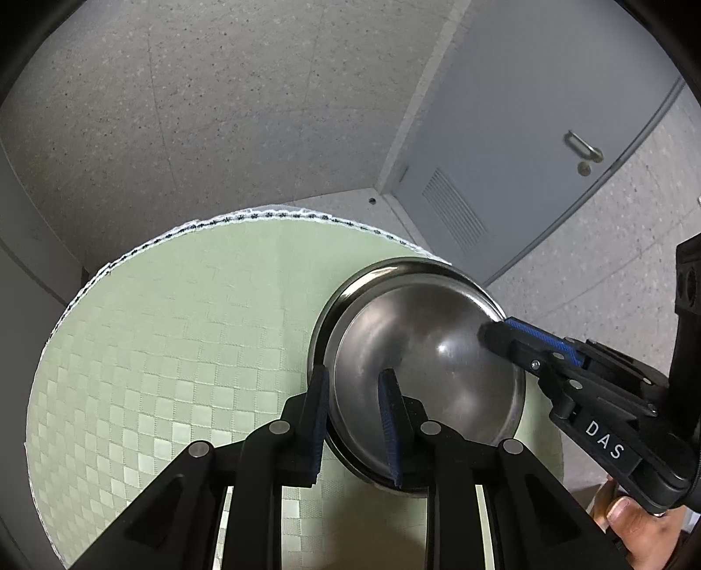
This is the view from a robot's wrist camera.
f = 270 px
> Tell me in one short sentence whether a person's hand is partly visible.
Yes, part of a person's hand is visible.
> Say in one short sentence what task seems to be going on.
Grippers are being used to handle metal bowls on a table.
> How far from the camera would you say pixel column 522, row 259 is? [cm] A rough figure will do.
100 centimeters
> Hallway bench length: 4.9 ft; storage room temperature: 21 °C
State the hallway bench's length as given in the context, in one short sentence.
The hallway bench is 4.9 ft long.
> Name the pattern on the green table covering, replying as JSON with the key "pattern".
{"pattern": "woven checkered"}
